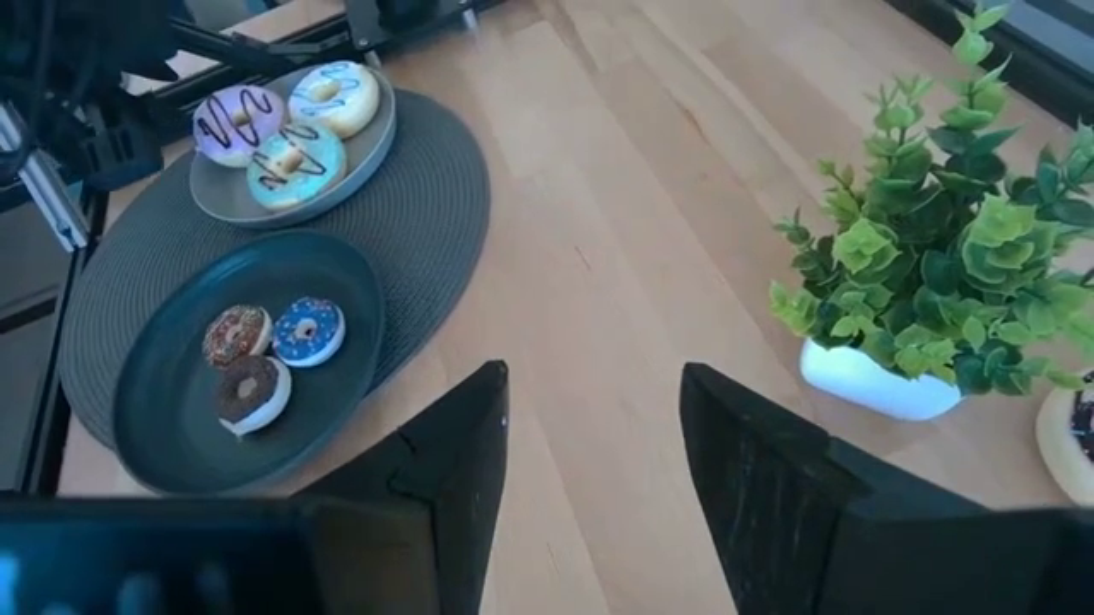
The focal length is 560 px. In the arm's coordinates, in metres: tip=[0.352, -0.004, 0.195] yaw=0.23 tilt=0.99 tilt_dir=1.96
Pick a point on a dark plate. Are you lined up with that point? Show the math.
Dark plate: at (183, 455)
Where the gripper would land if it went straight down: (666, 575)
Gap right in the picture ≈ -0.288 m
Gap up in the picture ≈ 0.076 m
Picture right, in the arm's axes = (cos(yaw), sin(yaw)) = (cos(0.23), sin(0.23)) = (0.974, 0.228)
Picture up, in the arm's axes = (-sin(yaw), cos(yaw)) = (-0.228, 0.974)
Move = gap right * picture right + gap up * picture up = -0.288 * (0.974, 0.228) + 0.076 * (-0.228, 0.974) = (-0.298, 0.008) m
New position = tip + move = (0.352, -0.004) + (-0.298, 0.008) = (0.054, 0.004) m
Distance to move = sqrt((-0.298)^2 + 0.008^2) = 0.298 m
Lined up (within 0.02 m)? 0.298 >= 0.02, so no
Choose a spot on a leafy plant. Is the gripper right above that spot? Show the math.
Leafy plant: at (932, 291)
Where the gripper would land if it went straight down: (666, 575)
Gap right in the picture ≈ 0.110 m
Gap up in the picture ≈ 0.071 m
Picture right, in the arm's axes = (cos(yaw), sin(yaw)) = (cos(0.23), sin(0.23)) = (0.974, 0.228)
Picture up, in the arm's axes = (-sin(yaw), cos(yaw)) = (-0.228, 0.974)
Move = gap right * picture right + gap up * picture up = 0.110 * (0.974, 0.228) + 0.071 * (-0.228, 0.974) = (0.091, 0.094) m
New position = tip + move = (0.352, -0.004) + (0.091, 0.094) = (0.443, 0.090) m
Distance to move = sqrt(0.091^2 + 0.094^2) = 0.131 m
Lined up (within 0.02 m)? 0.131 >= 0.02, so no
